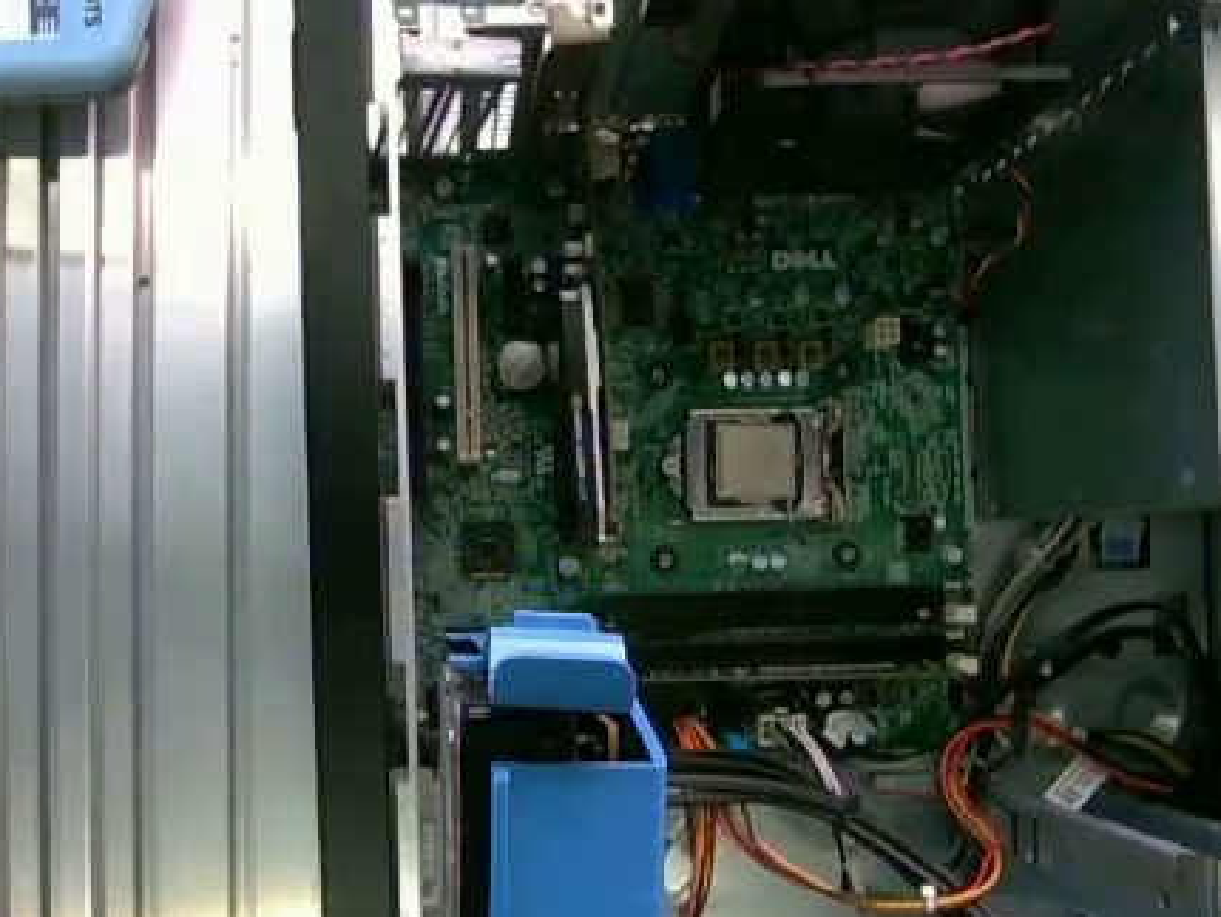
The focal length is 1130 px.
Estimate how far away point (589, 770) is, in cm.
12.7
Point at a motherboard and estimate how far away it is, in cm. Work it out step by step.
Pixel: (685, 418)
Edges: (657, 695), (702, 206)
Size in pixels = √((702 - 657)² + (695 - 206)²) = 491 px
Actual size ≈ 20.0 cm
Distance from the camera = focal length × actual size / size in pixels = 1130 × 20.0 / 491 = 46.0 cm
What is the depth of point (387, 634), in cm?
29.9
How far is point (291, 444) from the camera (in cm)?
46.8
